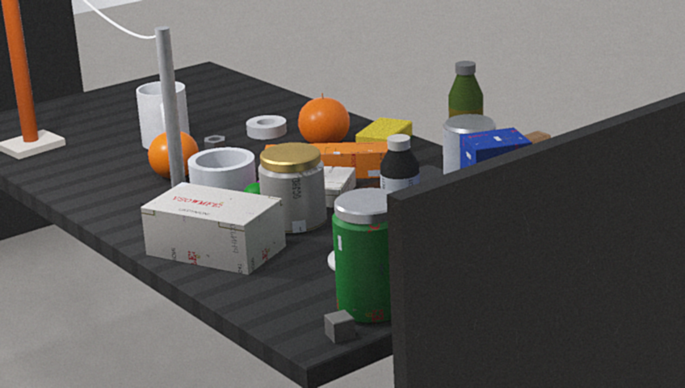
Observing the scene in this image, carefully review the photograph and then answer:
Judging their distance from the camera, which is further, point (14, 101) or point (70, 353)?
point (14, 101)

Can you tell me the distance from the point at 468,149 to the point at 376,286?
279mm

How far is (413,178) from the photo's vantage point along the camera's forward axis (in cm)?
167.4

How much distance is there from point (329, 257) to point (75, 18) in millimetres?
4961

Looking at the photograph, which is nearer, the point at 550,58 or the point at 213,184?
the point at 213,184

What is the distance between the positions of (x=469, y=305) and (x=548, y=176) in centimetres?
15.0

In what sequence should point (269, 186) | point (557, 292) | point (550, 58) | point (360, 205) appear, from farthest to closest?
point (550, 58) → point (269, 186) → point (360, 205) → point (557, 292)

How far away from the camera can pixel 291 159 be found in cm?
166.6

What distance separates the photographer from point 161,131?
2023 mm

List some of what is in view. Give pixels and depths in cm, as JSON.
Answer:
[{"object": "jar", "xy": [296, 184], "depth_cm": 166.3}]

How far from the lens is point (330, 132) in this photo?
197.7cm

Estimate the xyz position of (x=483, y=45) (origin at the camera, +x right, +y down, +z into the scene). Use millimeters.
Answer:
(610, -641, 5457)

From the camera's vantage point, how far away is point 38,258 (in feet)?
11.87

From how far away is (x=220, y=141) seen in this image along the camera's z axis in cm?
201.3

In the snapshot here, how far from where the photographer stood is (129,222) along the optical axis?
1.76 m

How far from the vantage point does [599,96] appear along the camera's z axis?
4.73m

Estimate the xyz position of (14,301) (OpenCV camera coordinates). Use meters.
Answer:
(-0.877, 0.286, 3.368)

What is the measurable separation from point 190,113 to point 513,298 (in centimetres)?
107.4
